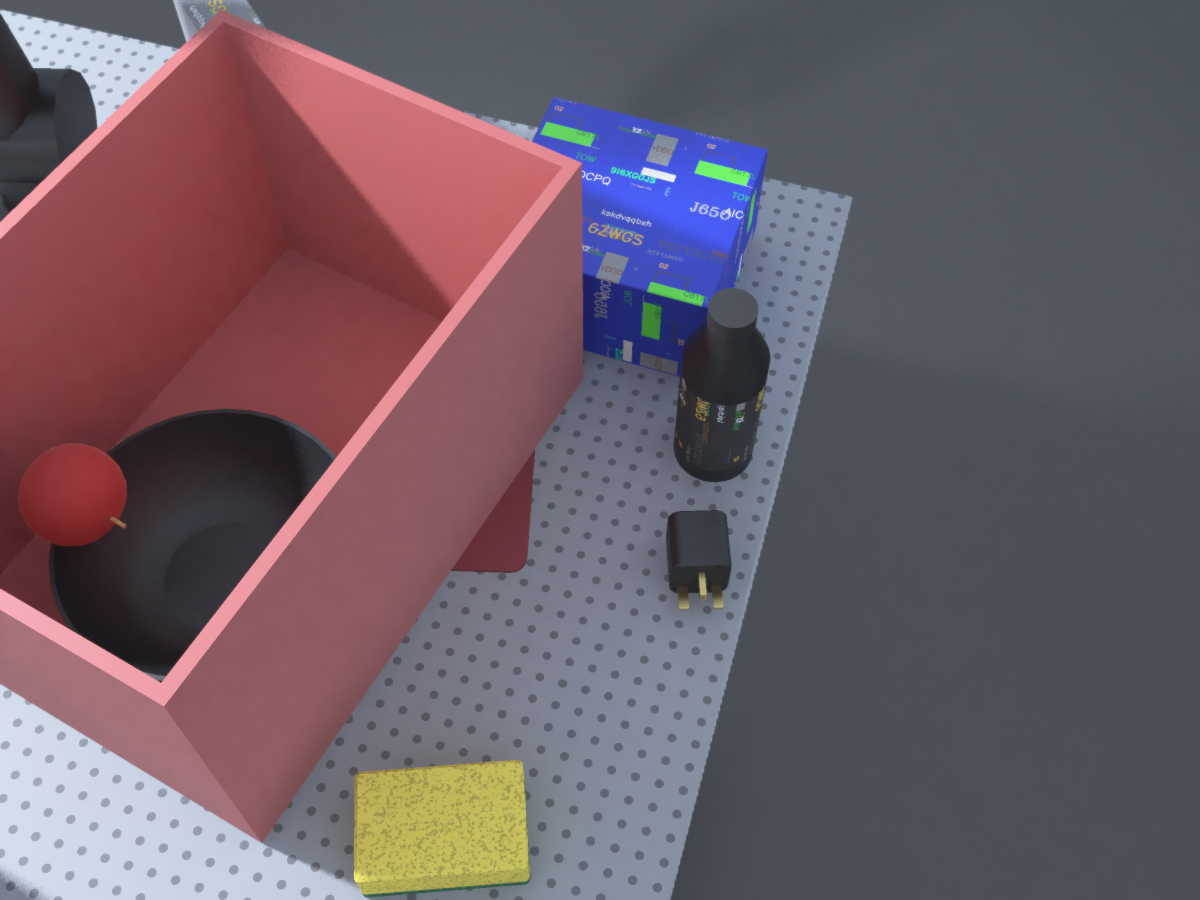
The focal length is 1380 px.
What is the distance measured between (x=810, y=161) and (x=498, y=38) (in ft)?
1.729

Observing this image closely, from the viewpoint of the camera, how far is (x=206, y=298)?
0.975 m

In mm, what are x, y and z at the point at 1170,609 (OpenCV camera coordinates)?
(675, 189, 1638)

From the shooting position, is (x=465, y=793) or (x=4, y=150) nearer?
(x=465, y=793)

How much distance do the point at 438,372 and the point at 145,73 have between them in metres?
0.567

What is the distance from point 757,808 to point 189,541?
81.6 cm

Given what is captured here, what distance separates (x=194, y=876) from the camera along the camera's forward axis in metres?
0.805

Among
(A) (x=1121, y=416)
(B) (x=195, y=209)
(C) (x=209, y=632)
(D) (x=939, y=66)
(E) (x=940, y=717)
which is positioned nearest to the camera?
(C) (x=209, y=632)

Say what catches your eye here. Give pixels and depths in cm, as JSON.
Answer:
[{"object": "charger", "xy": [698, 555], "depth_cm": 86.9}, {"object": "box", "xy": [654, 226], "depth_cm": 94.6}]

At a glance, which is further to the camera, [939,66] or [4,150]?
[939,66]

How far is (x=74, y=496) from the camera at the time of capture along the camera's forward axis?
31.71 inches

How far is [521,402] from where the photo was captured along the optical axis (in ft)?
2.911

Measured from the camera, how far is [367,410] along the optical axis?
0.968 metres

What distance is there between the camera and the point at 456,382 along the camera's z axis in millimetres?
772

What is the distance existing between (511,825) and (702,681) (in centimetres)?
15.8

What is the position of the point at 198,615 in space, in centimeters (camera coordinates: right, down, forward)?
(-25.6, 10.5, 88.1)

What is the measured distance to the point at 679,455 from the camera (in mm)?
944

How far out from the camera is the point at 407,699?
863mm
